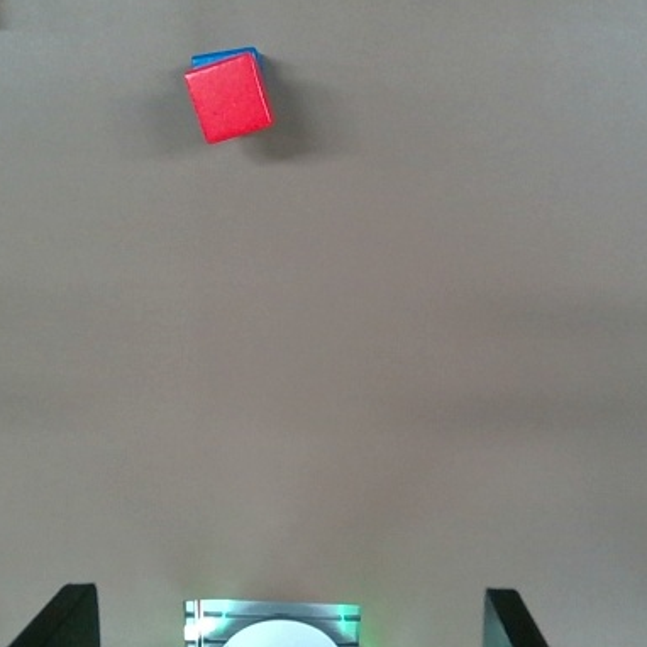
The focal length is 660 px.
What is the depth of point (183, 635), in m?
0.729
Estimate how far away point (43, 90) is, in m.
0.532
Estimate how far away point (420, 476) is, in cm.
66.9
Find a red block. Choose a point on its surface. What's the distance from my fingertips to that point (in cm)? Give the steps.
Where the fingertips would meet: at (298, 605), depth: about 16.4 cm
Red block: at (226, 88), depth: about 45.4 cm
Forward = object depth - fingertip depth = 45.4 - 16.4 = 29.0 cm
Right of the fingertips: about -6.9 cm
Down from the fingertips: about -25.3 cm
Total distance = sqrt(forward^2 + right^2 + down^2) = sqrt(29.0^2 + (-6.9)^2 + (-25.3)^2) = 39.1 cm
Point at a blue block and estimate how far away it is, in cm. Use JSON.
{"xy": [199, 60], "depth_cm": 48.8}
